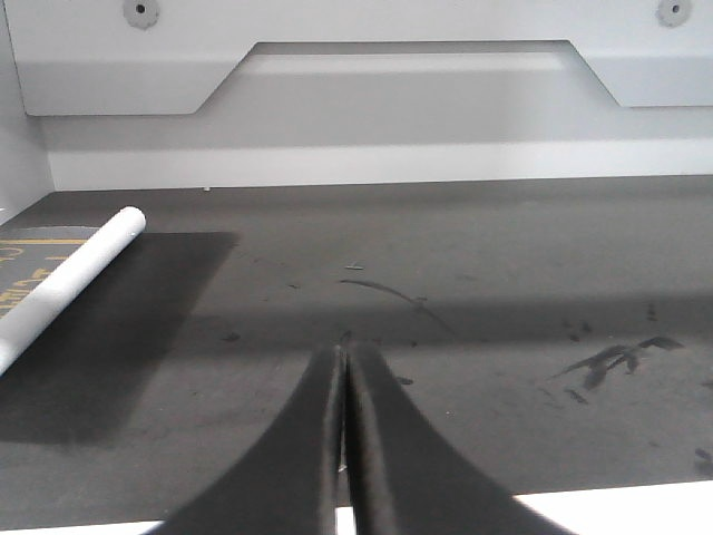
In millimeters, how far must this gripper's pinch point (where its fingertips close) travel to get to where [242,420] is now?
293

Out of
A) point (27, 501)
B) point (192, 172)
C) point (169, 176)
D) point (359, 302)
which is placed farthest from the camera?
point (192, 172)

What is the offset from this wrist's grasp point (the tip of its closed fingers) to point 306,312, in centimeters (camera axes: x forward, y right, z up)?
(41.5, -3.7, -3.9)

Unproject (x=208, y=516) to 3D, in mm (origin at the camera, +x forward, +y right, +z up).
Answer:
(60, -15, -30)

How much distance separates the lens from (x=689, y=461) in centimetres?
34.6

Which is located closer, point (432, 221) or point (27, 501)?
point (27, 501)

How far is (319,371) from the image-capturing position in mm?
103

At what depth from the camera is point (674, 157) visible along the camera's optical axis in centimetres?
102.4

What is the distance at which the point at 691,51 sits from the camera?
0.930 metres

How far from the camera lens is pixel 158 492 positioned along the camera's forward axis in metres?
0.329

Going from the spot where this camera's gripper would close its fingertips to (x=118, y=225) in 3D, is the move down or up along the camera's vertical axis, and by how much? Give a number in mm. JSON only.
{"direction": "up", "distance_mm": 48}

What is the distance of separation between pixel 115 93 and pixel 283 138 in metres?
0.272

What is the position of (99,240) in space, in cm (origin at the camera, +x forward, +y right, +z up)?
(57.4, -25.5, 0.2)

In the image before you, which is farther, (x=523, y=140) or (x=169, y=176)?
(x=523, y=140)

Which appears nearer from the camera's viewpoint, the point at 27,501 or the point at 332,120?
the point at 27,501

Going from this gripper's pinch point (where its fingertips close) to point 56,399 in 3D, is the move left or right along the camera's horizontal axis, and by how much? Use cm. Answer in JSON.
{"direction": "left", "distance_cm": 20.0}

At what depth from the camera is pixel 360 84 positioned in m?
0.924

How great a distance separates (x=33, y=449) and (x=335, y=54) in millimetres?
734

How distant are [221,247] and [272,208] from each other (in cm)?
17.1

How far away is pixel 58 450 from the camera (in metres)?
0.345

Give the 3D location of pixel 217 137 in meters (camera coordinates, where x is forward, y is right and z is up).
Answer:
(0.945, -0.218, 0.179)

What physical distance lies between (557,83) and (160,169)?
2.236 feet

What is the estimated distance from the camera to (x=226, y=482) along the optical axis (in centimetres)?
6.7

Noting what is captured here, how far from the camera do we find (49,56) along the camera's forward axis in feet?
2.635

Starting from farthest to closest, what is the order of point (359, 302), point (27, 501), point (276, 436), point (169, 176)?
point (169, 176), point (359, 302), point (27, 501), point (276, 436)

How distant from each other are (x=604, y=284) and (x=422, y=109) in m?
0.473
